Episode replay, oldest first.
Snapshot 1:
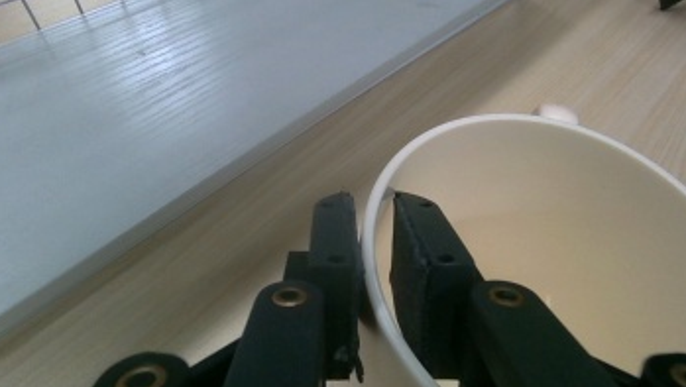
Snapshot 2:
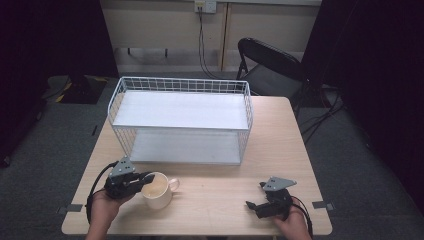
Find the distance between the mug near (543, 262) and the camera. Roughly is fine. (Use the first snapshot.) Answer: 17 cm
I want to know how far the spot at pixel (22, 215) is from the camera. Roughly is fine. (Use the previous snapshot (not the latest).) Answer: 17 cm
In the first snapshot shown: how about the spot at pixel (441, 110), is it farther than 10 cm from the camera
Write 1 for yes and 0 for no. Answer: 1
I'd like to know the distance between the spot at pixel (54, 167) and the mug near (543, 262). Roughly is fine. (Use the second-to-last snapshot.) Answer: 21 cm
